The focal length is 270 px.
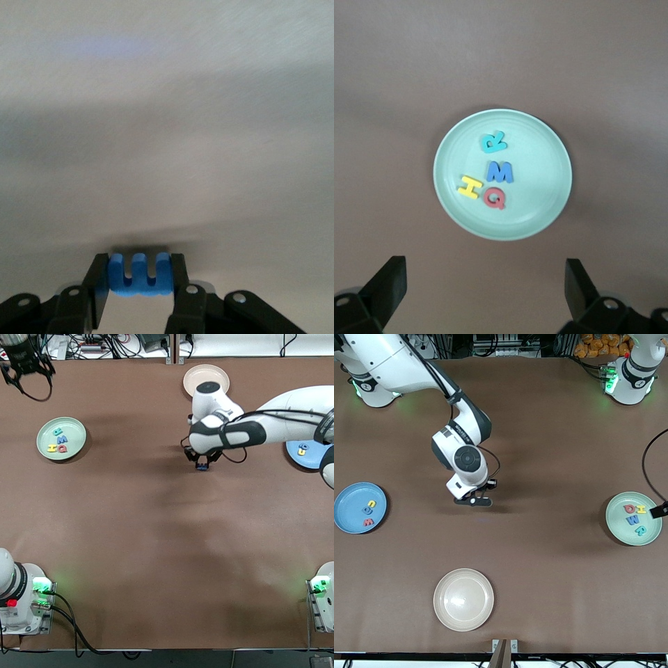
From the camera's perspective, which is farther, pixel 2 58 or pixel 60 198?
pixel 60 198

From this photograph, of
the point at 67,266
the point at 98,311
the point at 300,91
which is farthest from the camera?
the point at 67,266

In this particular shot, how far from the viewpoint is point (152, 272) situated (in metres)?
0.17

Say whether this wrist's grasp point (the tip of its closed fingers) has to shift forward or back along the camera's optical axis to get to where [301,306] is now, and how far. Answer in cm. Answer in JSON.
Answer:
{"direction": "forward", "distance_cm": 2.6}

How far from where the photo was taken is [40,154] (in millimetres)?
144

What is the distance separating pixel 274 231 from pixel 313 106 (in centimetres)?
7.8

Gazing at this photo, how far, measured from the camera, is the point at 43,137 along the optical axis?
14.2cm

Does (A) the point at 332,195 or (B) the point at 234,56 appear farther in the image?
(A) the point at 332,195

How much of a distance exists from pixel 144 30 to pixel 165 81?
26 millimetres

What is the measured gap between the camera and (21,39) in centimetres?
12.8

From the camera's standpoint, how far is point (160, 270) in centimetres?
14.5

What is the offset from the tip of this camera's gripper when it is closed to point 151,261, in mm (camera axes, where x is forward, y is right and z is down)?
(6, 7, -1)

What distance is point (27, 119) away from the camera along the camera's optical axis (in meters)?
0.14

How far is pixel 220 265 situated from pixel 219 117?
0.09m

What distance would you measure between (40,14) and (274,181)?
0.496 feet

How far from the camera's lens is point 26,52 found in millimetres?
130

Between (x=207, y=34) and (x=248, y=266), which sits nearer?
(x=207, y=34)

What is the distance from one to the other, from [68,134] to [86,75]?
32 mm

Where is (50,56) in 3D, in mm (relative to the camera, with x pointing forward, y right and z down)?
(131, -58, -55)

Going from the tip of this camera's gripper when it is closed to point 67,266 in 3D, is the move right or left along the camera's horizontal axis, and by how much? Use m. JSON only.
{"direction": "left", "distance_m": 0.045}

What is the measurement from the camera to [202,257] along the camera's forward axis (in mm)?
171

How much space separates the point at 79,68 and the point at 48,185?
6.6cm

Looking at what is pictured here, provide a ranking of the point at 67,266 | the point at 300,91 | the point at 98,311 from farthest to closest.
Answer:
the point at 67,266
the point at 300,91
the point at 98,311

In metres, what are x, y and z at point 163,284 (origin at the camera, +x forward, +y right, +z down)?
(0.143, -0.002, 0.063)

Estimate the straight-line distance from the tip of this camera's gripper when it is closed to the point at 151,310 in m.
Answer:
0.04

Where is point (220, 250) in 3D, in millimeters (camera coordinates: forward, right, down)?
(170, 34, 53)

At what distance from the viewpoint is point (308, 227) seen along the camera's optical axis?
0.17 meters
